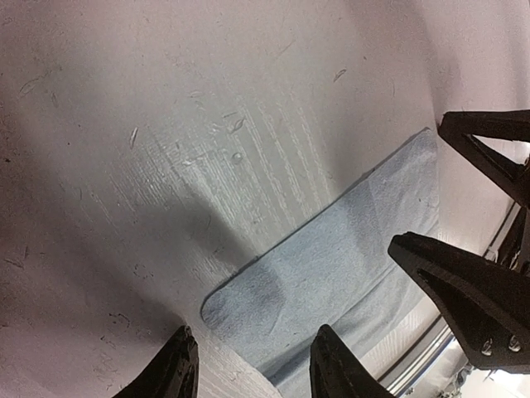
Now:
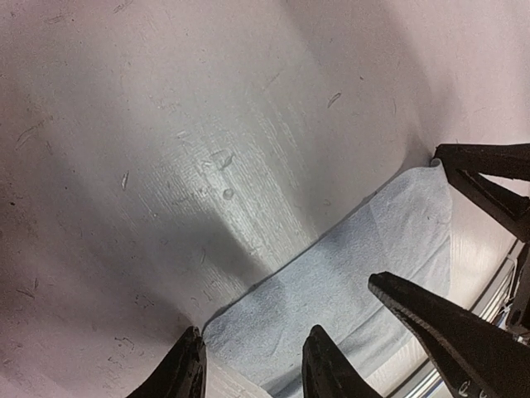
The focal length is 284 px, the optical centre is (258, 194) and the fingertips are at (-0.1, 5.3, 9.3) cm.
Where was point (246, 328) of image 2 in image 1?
[246, 303]
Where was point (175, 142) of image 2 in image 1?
[188, 101]
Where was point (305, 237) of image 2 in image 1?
[308, 208]
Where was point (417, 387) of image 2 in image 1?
[406, 371]
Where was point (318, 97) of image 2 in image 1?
[325, 71]
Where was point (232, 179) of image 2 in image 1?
[241, 143]
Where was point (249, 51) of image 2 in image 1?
[265, 20]
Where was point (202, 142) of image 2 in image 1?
[214, 103]
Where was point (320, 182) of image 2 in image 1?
[324, 154]
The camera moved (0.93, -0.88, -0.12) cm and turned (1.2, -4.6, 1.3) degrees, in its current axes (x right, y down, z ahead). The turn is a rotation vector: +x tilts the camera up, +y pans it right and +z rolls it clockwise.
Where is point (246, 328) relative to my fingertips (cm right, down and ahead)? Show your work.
Same point in image 1: (246, 303)
Lens distortion: large, but it mostly cancels out here
Without the rotation = (246, 303) rotated by (-1.2, 4.6, -1.3) degrees = (271, 310)
Parallax in x = 271 - 246 = 25 px
Pixels from centre = 271 - 258 = 13 px
Depth = (focal length × move right - pixels from centre × move ahead) / parallax = (284 × 0.93 - 13 × (-0.12)) / 25 = (264.12 - (-1.56)) / 25 = 265.68 / 25 = 10.6 cm
Right of the camera ≈ -0.5 cm
Down from the camera ≈ 5.4 cm
From the fingertips = (right, down, depth) - fingertips = (-0.5, 5.4, 10.6) - (-0.1, 5.3, 9.3) = (-0.4, 0.1, 1.3) cm
Would closing now pinch that exact spot? maybe
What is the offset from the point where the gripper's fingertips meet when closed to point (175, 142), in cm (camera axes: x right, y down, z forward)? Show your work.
Same point in image 1: (188, 101)
Lens distortion: small
Without the rotation = (188, 101) rotated by (-1.2, 4.6, -1.3) degrees = (210, 110)
Parallax in x = 210 - 175 = 35 px
Pixels from centre = 210 - 258 = -48 px
Depth = (focal length × move right - pixels from centre × move ahead) / parallax = (284 × 0.93 - (-48) × (-0.12)) / 35 = (264.12 - 5.76) / 35 = 258.36 / 35 = 7.4 cm
Right of the camera = (x - centre x) × depth / focal length = (175 - 258) × 7.4 / 284 = -2.2 cm
Down from the camera = (y - centre y) × depth / focal length = (142 - 194) × 7.4 / 284 = -1.4 cm
From the fingertips = (right, down, depth) - fingertips = (-2.2, -1.4, 7.4) - (-0.1, 5.3, 9.3) = (-2.1, -6.7, -1.9) cm
Would closing now pinch that exact spot? no
